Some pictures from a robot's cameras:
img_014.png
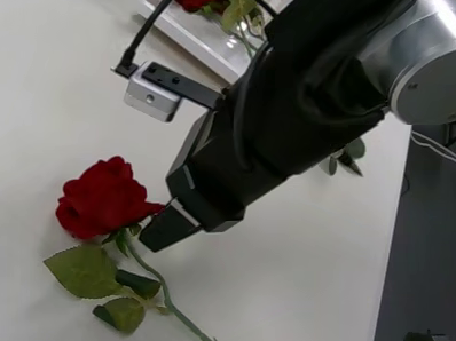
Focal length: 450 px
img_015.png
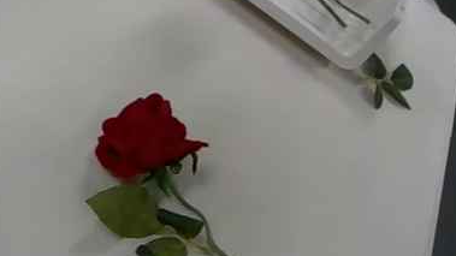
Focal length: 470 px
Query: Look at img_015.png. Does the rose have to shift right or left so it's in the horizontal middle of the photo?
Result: right
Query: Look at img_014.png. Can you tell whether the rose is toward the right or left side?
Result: left
